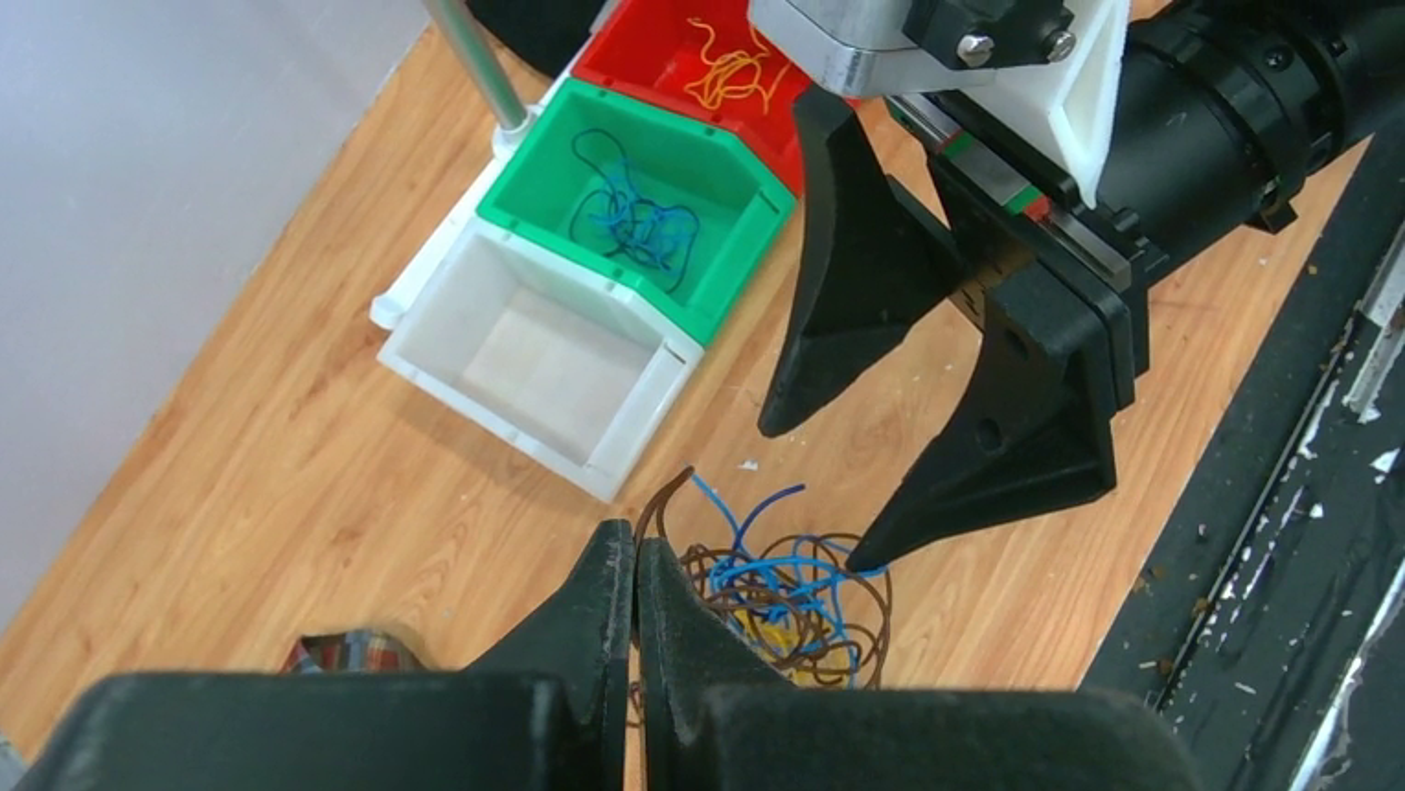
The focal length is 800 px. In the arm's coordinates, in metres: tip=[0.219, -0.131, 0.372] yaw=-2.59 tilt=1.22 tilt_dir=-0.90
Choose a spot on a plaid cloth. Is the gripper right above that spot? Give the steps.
Plaid cloth: at (363, 652)
Going straight down, the gripper lands at: (825, 672)
Gap right in the image ≈ -0.299 m
Gap up in the image ≈ 0.009 m
Image right, in the arm's axes = (cos(yaw), sin(yaw)) = (cos(-2.59), sin(-2.59)) = (-0.852, -0.524)
Image up, in the arm's axes = (-sin(yaw), cos(yaw)) = (0.524, -0.852)
Move = gap right × image right + gap up × image up = -0.299 × (-0.852, -0.524) + 0.009 × (0.524, -0.852) = (0.259, 0.149) m
New position = tip + move = (0.219, -0.131) + (0.259, 0.149) = (0.478, 0.018) m
Distance to move = √(0.259² + 0.149²) = 0.299 m
Lined up (within 0.02 m)? 0.299 ≥ 0.02, so no
